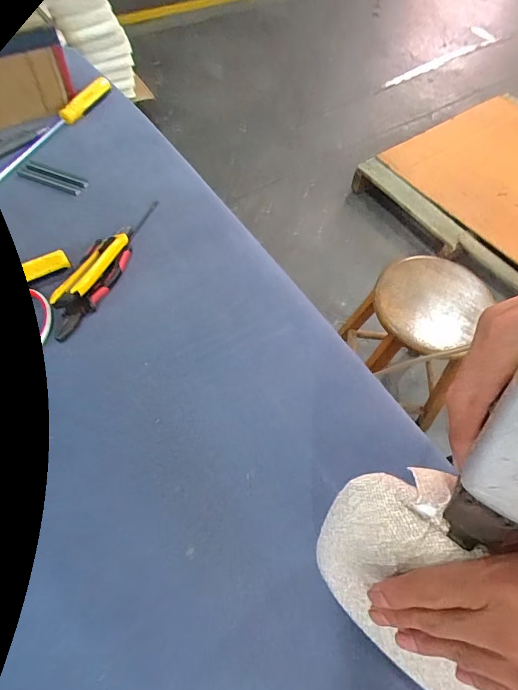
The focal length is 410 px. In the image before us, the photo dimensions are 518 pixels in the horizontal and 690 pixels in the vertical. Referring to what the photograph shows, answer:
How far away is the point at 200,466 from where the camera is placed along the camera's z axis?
433 mm

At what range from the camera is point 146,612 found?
1.184ft

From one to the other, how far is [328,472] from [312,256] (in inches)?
49.92

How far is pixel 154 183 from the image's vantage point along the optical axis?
2.120 feet

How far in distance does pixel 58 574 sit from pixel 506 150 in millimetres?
2137

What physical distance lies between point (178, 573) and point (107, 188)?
543 mm

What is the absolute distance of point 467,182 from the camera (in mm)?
1638

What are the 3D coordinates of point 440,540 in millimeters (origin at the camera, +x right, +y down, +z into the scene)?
(104, 112, 235)

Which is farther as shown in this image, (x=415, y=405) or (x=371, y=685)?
(x=415, y=405)

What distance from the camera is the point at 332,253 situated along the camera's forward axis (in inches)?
63.41

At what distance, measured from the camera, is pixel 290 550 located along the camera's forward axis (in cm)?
38.7

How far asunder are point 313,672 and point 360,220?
1603mm

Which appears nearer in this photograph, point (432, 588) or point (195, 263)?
point (432, 588)

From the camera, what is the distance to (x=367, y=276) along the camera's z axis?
152.5 centimetres

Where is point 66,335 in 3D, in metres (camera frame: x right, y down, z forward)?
(-0.231, -0.011, 0.490)

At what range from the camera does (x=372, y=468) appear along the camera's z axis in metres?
0.444

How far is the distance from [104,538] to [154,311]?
26.2 cm

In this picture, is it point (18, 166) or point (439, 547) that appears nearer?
point (439, 547)

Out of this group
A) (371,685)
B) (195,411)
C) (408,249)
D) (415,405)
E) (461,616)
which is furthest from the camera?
(408,249)

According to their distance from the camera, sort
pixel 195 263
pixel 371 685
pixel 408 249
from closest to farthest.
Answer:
pixel 371 685, pixel 195 263, pixel 408 249

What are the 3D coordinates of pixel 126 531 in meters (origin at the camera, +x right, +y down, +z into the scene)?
(-0.129, 0.182, 0.397)

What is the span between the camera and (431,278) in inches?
38.40

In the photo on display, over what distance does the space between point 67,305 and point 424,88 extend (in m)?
2.453
